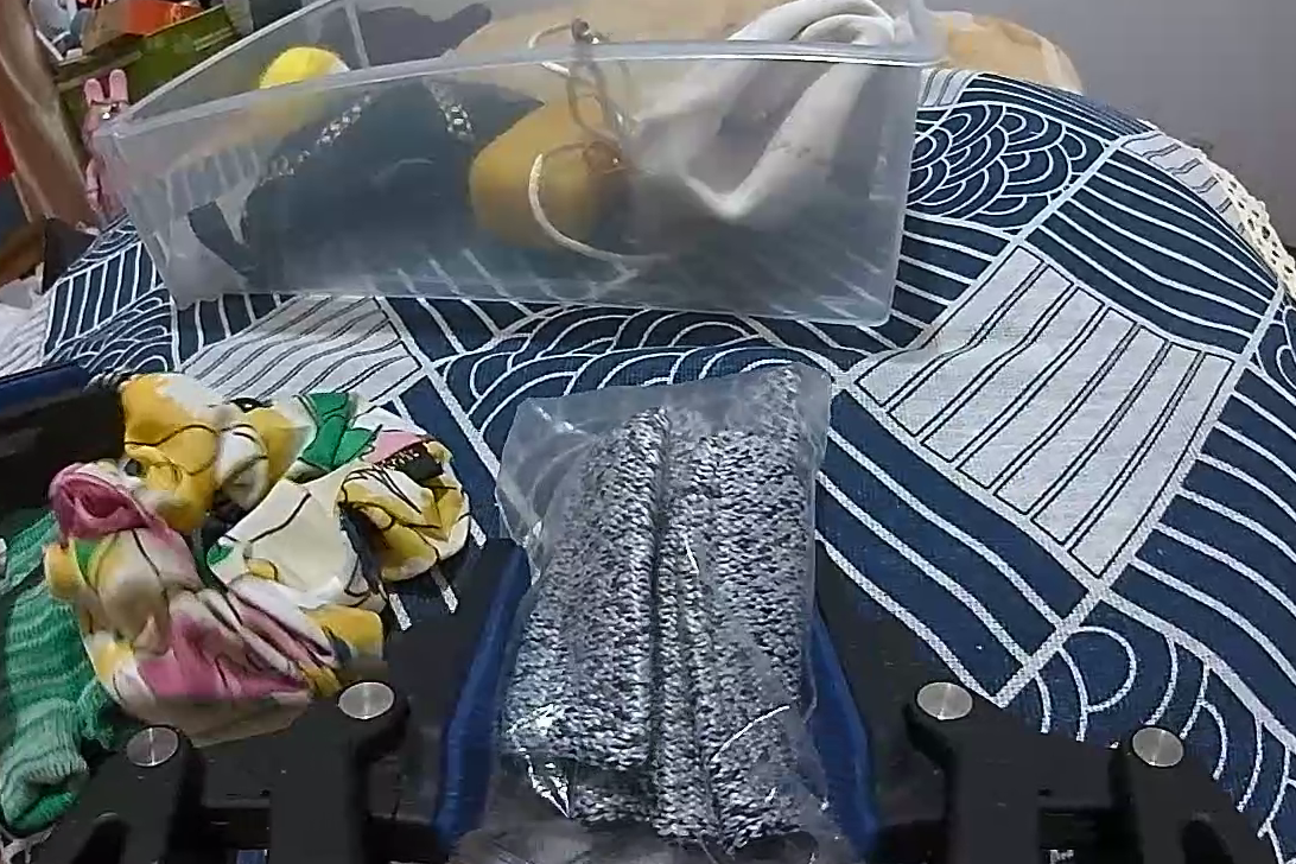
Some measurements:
Query: More than 8.4 cm wide: is that true of the grey speckled cloth at (x=658, y=677)?
Result: no
Query: Say the depth of the yellow ball at (x=296, y=65).
Result: About 24.1 cm.
Query: What distance is the grey speckled cloth at (x=658, y=677) from the camera at?
Result: Looks like 9.0 cm.
